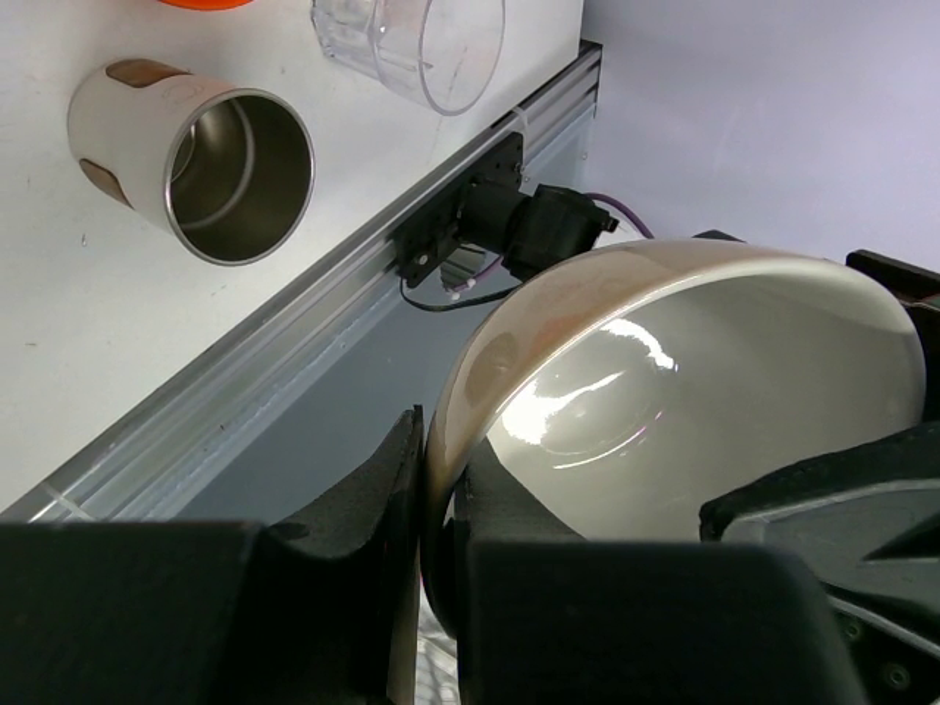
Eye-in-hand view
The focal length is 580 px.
How far away from the viewer does the metal cup sit, in centimeters?
=> I'd estimate 29.4 centimeters.
Tell me the distance from the camera to the cream speckled bowl. Give it in centimeters.
=> It's roughly 17.9 centimeters from the lens.
Give your best guess for how wide the metal cup is. Give it in centimeters.
=> I'd put it at 6.7 centimeters.
